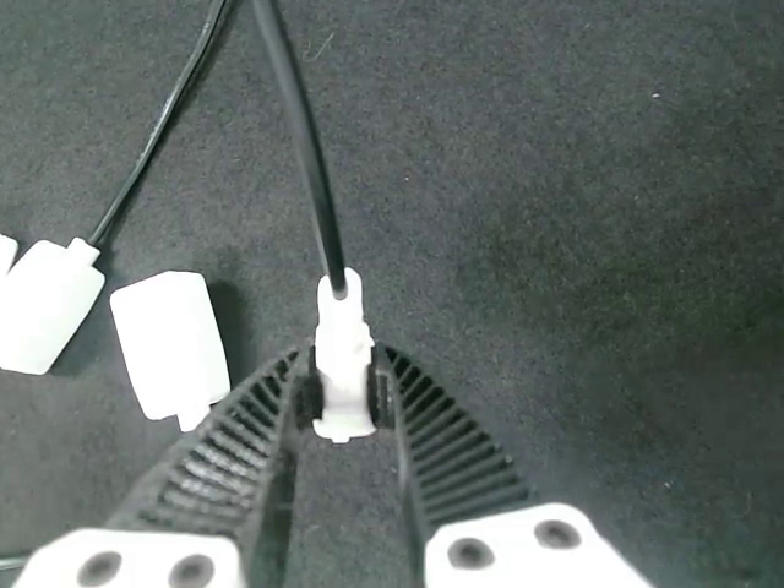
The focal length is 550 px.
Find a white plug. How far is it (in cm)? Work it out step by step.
Pixel: (344, 342)
Endpoints: (315, 356), (370, 355)
Span in the image = sqrt((370 - 315)^2 + (356 - 355)^2) = 55 px
Real span: about 1.2 cm
Distance from the camera = focal length * real span / span in the image = 550 * 1.2 / 55 = 12.0 cm
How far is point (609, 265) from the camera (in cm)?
17.2
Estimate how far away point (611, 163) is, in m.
0.177
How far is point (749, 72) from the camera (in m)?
0.168
